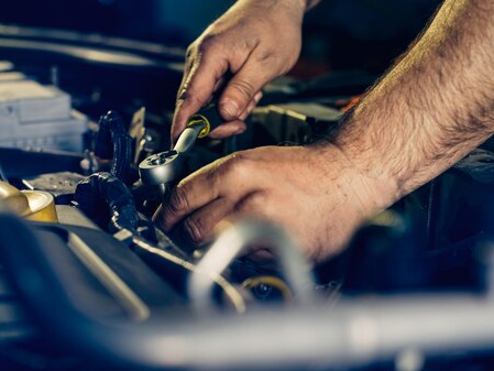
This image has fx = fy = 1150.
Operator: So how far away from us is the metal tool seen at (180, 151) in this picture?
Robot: around 1073 mm
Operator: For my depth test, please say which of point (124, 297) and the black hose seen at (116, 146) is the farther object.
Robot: the black hose seen at (116, 146)
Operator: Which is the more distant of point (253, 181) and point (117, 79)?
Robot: point (117, 79)
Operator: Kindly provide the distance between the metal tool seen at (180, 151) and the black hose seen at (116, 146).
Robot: around 63 mm
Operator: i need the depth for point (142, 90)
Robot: around 1504 mm
